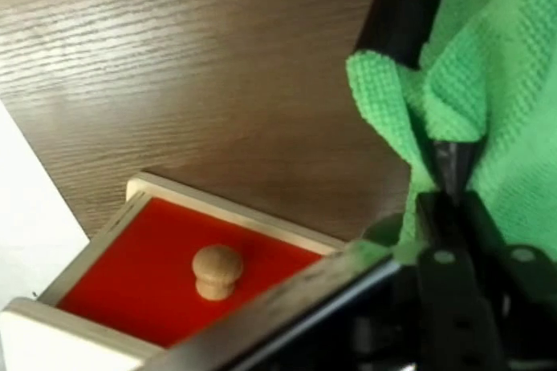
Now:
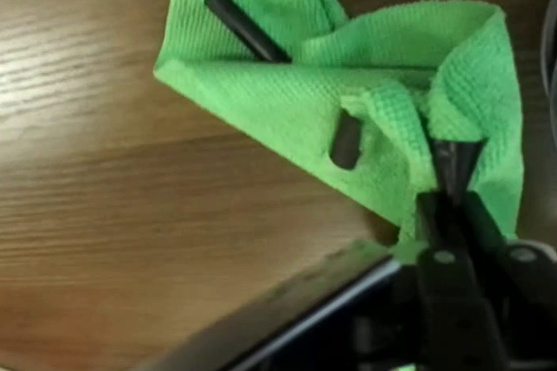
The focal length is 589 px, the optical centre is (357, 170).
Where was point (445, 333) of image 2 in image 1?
on the gripper
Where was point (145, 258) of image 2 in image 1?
hidden
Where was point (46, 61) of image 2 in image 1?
out of view
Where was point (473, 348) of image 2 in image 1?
on the gripper
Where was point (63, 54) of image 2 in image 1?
out of view
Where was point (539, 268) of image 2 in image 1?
on the gripper
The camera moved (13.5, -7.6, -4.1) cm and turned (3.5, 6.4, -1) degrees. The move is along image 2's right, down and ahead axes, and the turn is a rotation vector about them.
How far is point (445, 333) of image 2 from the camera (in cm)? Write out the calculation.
Match in image 1: it moves with the camera, so can't triangulate
Estimated depth ≈ 9.2 cm
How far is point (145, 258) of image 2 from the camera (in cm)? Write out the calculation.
Match in image 1: hidden, so can't triangulate
Estimated depth ≈ 30.0 cm
